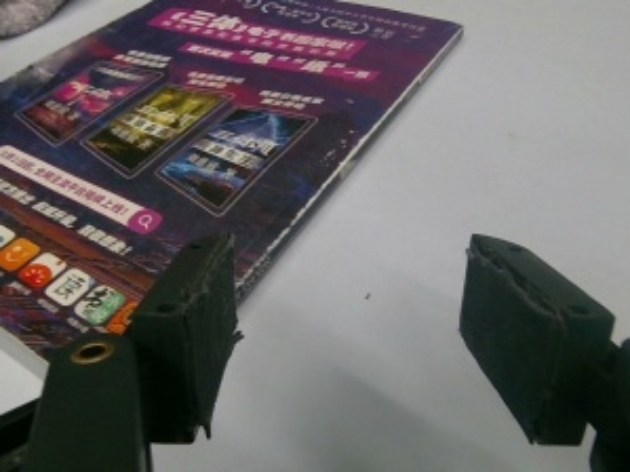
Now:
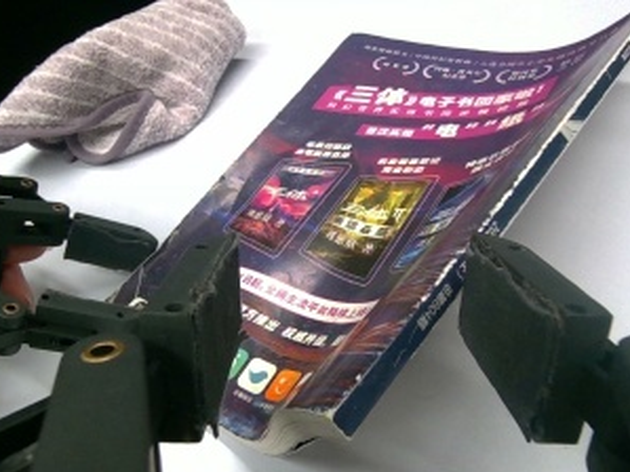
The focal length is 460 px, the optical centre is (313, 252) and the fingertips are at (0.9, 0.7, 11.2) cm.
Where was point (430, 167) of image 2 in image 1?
[231, 85]
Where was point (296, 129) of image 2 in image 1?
[123, 38]
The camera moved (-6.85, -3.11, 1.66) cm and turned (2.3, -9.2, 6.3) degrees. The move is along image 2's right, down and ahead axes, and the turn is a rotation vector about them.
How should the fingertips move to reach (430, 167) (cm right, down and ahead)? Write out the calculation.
Match in image 1: (231, 85)
Lens distortion: small
Without the rotation = (231, 85) rotated by (-2.3, 9.2, -6.3) degrees = (290, 114)
Parallax in x = 290 - 430 = -140 px
Pixels from centre = 290 - 313 = -23 px
Depth = (focal length * move right - pixels from centre * move ahead) / parallax = (460 * (-6.85) - (-23) * 1.66) / (-140) = (-3151 - (-38.18)) / (-140) = -3112.82 / (-140) = 22.2 cm
Right of the camera = (x - centre x) * depth / focal length = (430 - 313) * 22.2 / 460 = 5.6 cm
Down from the camera = (y - centre y) * depth / focal length = (167 - 252) * 22.2 / 460 = -4.1 cm
From the fingertips = (right, down, depth) - fingertips = (5.6, -4.1, 22.2) - (0.9, 0.7, 11.2) = (4.7, -4.8, 11.0) cm
Is that point where the fingertips would close? no
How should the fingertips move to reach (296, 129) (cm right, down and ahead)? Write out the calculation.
Match in image 1: (123, 38)
Lens distortion: small
Without the rotation = (123, 38) rotated by (-2.3, 9.2, -6.3) degrees = (188, 87)
Parallax in x = 188 - 296 = -108 px
Pixels from centre = 188 - 313 = -125 px
Depth = (focal length * move right - pixels from centre * move ahead) / parallax = (460 * (-6.85) - (-125) * 1.66) / (-108) = (-3151 - (-207.5)) / (-108) = -2943.5 / (-108) = 27.3 cm
Right of the camera = (x - centre x) * depth / focal length = (296 - 313) * 27.3 / 460 = -1.0 cm
Down from the camera = (y - centre y) * depth / focal length = (129 - 252) * 27.3 / 460 = -7.3 cm
From the fingertips = (right, down, depth) - fingertips = (-1.0, -7.3, 27.3) - (0.9, 0.7, 11.2) = (-1.9, -8.0, 16.1) cm
Is that point where the fingertips would close? no
